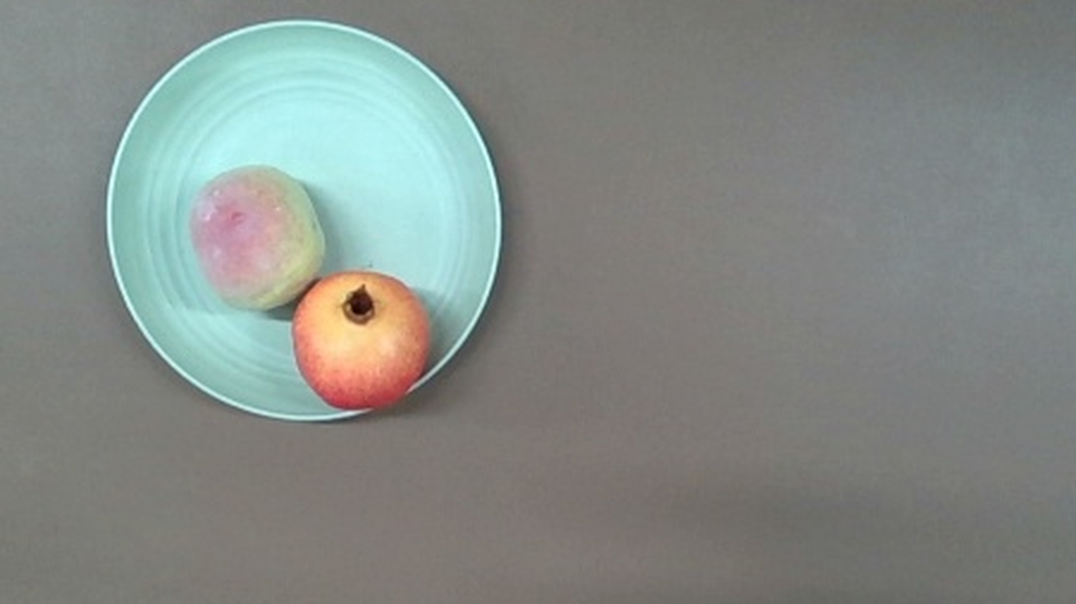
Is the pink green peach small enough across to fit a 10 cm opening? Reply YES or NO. YES
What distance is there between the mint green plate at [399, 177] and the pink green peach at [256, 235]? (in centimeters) 9.9 cm
